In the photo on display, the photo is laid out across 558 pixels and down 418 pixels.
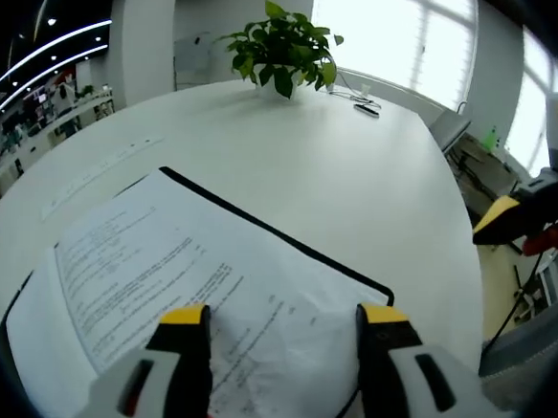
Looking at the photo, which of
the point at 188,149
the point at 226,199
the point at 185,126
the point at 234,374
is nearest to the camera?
the point at 234,374

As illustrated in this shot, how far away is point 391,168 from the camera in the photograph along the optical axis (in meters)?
0.321

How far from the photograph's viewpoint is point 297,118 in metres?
0.466

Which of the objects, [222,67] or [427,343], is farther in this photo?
[222,67]

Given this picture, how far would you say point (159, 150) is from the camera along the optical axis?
11.70 inches

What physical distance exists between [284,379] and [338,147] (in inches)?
14.02

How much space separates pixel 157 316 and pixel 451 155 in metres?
2.439

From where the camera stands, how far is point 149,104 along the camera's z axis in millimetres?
611

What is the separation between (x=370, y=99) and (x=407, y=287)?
4.616 feet

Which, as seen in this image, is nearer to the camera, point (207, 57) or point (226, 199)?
point (226, 199)

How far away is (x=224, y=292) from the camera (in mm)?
128

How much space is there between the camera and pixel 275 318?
115mm

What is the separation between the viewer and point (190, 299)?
0.120m

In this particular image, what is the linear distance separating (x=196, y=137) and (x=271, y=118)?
0.191 meters

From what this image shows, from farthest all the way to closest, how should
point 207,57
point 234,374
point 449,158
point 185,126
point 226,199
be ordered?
point 207,57, point 449,158, point 185,126, point 226,199, point 234,374

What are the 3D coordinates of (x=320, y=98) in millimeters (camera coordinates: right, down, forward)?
(172, -473, 752)

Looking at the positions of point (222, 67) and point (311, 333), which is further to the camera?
point (222, 67)

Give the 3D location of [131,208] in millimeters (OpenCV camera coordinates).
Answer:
(-164, -2, 181)

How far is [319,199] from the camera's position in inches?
9.09

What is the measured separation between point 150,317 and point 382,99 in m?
1.743

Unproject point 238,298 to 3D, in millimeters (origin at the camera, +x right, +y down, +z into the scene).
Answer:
(-27, 60, 125)

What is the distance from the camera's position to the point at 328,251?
0.581 ft

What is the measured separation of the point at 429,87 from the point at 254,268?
7.762ft
